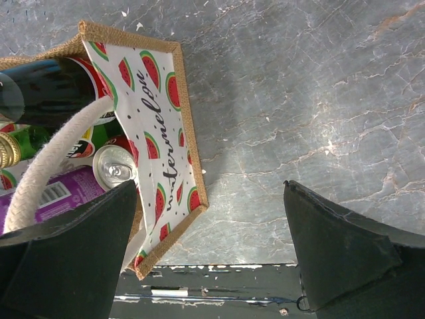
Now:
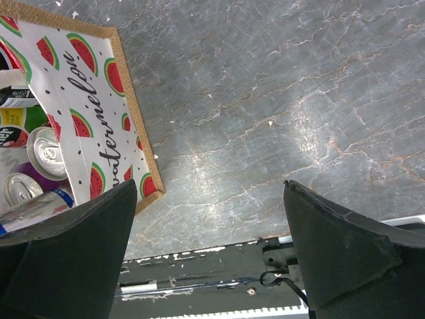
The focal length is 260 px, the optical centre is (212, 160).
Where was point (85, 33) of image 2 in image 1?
[154, 49]
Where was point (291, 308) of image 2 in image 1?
out of view
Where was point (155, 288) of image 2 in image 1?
[185, 295]
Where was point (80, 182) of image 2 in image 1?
[149, 204]
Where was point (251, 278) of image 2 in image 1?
[284, 299]
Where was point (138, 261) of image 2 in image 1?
[172, 268]
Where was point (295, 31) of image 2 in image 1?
[366, 64]
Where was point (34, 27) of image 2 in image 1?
[117, 49]
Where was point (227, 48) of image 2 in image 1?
[292, 73]
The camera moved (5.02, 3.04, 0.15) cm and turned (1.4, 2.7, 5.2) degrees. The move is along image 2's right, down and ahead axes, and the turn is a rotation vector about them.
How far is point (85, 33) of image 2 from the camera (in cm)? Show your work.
Match in image 1: (154, 49)
Lens distortion: small
With the camera's turn undone = (154, 49) rotated by (-1.4, -2.7, -5.2) degrees = (132, 61)
Parallax in x = 132 - 85 = 47 px
Pixels from centre = 132 - 212 = -80 px
Depth = (focal length * move right - pixels from centre * move ahead) / parallax = (260 * 5.02 - (-80) * 0.15) / 47 = (1305.2 - (-12)) / 47 = 1317.2 / 47 = 28.0 cm
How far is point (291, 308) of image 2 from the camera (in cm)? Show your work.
Match in image 1: out of view, so can't triangulate
Depth ~ 37.3 cm
